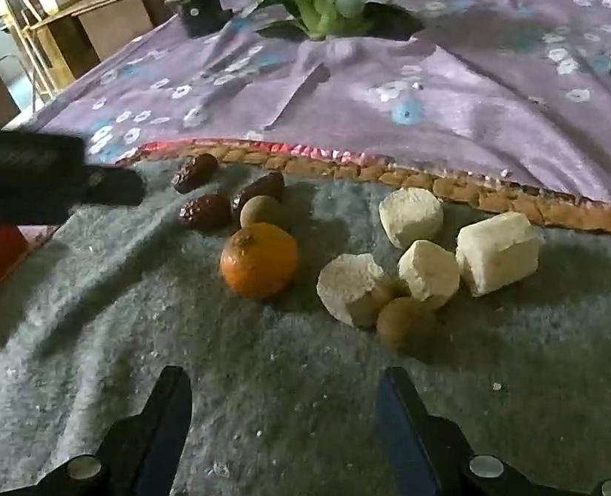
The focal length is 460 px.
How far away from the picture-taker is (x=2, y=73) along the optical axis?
10.784 feet

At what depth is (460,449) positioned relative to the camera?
8.2 cm

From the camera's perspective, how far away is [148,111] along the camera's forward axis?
403 millimetres

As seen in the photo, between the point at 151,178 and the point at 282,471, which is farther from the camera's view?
the point at 151,178

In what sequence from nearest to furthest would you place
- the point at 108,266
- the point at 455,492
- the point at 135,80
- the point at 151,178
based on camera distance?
the point at 455,492 → the point at 108,266 → the point at 151,178 → the point at 135,80

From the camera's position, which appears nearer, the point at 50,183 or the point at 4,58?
the point at 50,183

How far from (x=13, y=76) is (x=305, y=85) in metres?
4.322

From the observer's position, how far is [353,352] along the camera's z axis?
174 mm

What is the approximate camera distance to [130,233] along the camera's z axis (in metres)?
0.259

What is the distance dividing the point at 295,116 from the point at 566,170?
18.5 centimetres

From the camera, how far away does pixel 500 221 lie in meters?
0.169

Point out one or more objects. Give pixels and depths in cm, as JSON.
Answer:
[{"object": "orange fruit", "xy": [257, 260], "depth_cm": 18.7}, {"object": "grey felt mat", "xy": [274, 442], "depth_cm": 15.4}, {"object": "purple cloth", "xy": [495, 92], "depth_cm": 25.1}]

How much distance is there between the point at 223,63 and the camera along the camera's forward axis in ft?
1.430

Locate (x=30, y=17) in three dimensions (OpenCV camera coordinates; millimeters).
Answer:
(-1280, -1113, 1680)

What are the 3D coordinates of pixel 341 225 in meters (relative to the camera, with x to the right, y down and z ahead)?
(0.018, -0.011, 0.221)

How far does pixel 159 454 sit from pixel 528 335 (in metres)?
0.138

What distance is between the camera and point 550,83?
285mm

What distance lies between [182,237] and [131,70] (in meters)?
0.381
